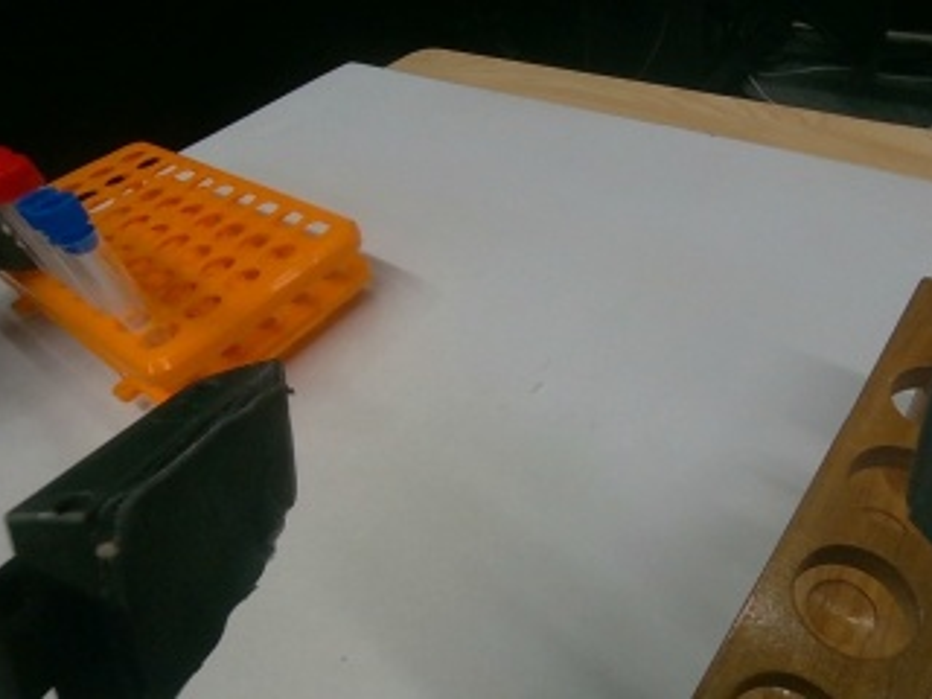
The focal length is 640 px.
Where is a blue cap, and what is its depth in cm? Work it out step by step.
Pixel: (48, 208)
Edges: (46, 234), (79, 201)
Size in pixels = sqrt((79 - 46)^2 + (234 - 201)^2) = 47 px
Real size ≈ 1.7 cm
Distance from the camera = focal length * real size / size in pixels = 640 * 1.7 / 47 = 23.1 cm
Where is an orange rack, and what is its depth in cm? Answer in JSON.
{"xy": [246, 266], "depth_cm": 31.2}
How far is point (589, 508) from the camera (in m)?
0.242
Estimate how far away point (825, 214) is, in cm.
34.7
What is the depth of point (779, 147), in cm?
44.1
